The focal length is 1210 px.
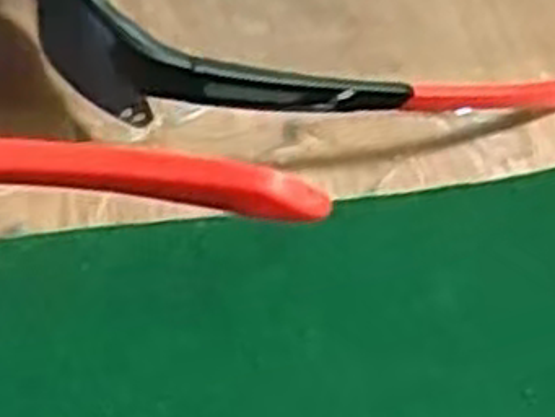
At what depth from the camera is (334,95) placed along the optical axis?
0.316 meters

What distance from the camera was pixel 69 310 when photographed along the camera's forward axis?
0.303 meters

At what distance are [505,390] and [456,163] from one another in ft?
0.232

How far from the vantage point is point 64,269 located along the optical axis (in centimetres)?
31.1

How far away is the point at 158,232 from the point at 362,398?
68 millimetres

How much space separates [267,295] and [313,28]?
10.0 centimetres

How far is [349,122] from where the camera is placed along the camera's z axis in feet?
1.146

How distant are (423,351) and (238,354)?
1.81 inches

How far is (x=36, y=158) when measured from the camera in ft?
0.490

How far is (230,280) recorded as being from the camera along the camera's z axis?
1.029 ft

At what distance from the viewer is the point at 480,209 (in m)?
0.337

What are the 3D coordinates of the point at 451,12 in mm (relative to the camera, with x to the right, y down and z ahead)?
(55, -62, 384)

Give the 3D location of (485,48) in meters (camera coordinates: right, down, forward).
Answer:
(0.063, -0.049, 0.372)

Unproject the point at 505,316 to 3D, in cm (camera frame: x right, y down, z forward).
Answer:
(5.8, 2.7, 31.7)

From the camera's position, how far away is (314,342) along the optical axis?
0.999ft

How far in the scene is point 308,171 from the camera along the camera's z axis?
1.123 feet

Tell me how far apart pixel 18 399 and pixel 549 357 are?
0.432 feet

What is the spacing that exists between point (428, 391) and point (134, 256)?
8.1cm
